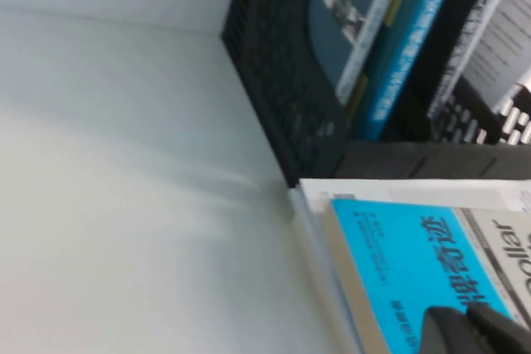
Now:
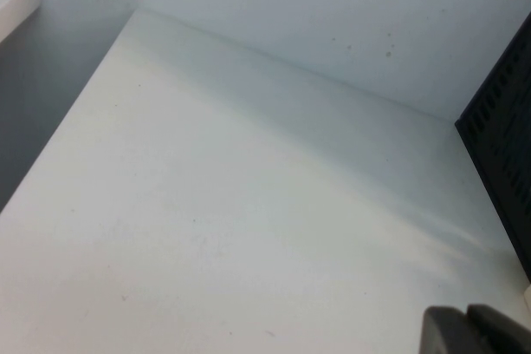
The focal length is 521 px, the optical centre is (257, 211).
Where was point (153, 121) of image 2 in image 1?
out of view
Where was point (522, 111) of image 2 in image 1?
[267, 28]
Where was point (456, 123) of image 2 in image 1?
[220, 35]
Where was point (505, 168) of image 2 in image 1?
[265, 89]
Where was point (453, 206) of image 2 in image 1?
[223, 145]
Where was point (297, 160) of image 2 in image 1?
[48, 153]
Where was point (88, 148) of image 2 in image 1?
out of view
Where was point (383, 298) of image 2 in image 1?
[158, 286]
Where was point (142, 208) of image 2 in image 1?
out of view
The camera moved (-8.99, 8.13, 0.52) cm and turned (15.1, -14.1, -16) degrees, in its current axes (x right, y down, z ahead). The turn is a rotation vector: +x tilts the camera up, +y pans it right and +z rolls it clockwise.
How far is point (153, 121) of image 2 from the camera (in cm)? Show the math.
Same point in image 1: out of view, so can't triangulate
Depth by eye ≈ 40.9 cm
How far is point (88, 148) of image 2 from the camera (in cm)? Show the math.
Same point in image 1: out of view, so can't triangulate
Depth by eye ≈ 35.7 cm
